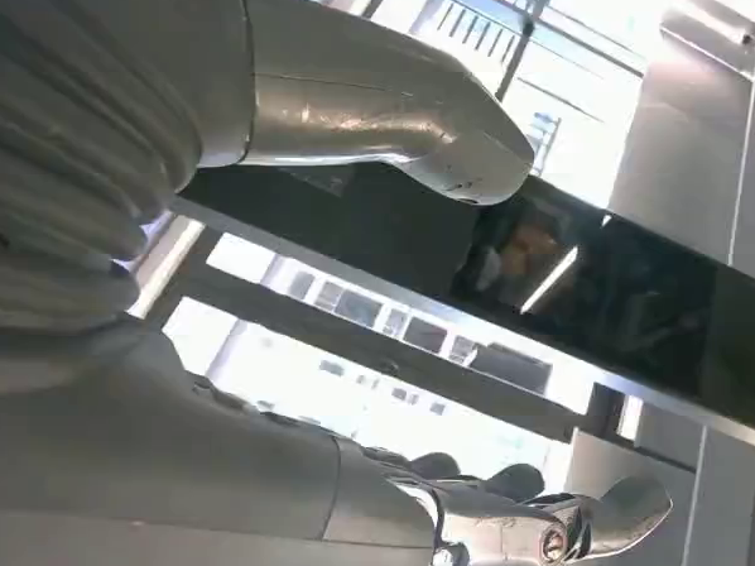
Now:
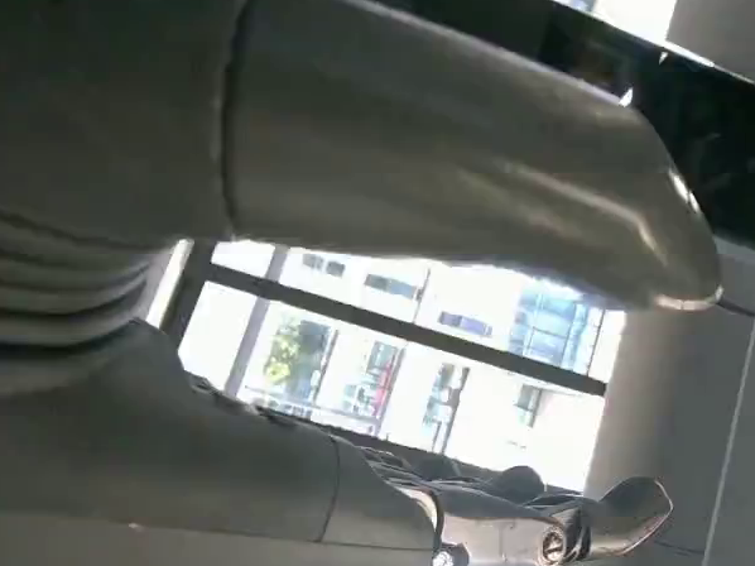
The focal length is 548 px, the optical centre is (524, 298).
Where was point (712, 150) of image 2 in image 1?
[650, 308]
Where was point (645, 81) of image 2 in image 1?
[588, 242]
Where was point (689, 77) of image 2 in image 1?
[628, 237]
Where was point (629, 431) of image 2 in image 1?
out of view
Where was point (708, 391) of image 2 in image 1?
[652, 552]
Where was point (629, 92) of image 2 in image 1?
[574, 250]
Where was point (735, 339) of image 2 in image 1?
[677, 495]
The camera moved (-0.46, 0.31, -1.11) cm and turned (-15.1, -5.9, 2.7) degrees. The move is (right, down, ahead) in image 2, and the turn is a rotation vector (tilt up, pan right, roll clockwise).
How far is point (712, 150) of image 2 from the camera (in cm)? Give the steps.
Same point in image 1: (650, 308)
Lens distortion: small
Corrected for the turn = (650, 308) rotated by (15.1, 5.9, -2.7) degrees = (713, 151)
Disparity in x = 713 - 712 = 1 px, too small to triangulate
Depth ≈ 46.7 cm
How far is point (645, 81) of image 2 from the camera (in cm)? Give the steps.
Same point in image 1: (588, 242)
Lens distortion: small
Corrected for the turn = (588, 242) rotated by (15.1, 5.9, -2.7) degrees = (646, 81)
Disparity in x = 646 - 645 = 1 px, too small to triangulate
Depth ≈ 46.0 cm
